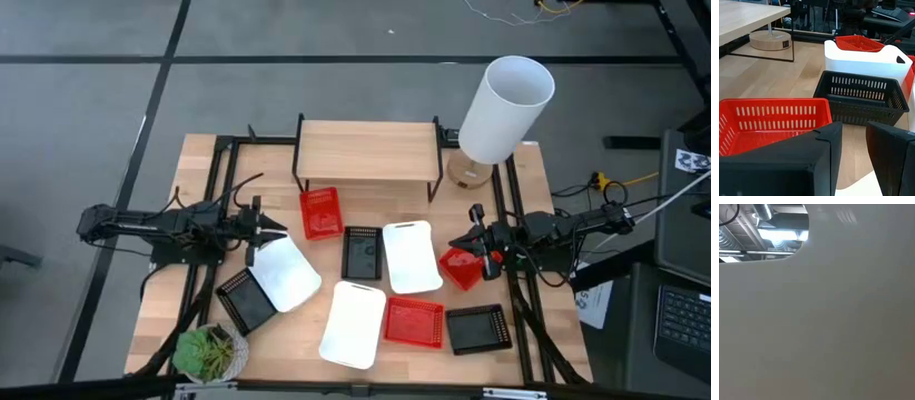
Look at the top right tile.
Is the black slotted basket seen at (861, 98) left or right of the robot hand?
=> right
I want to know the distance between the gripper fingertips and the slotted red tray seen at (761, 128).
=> 24.3 cm
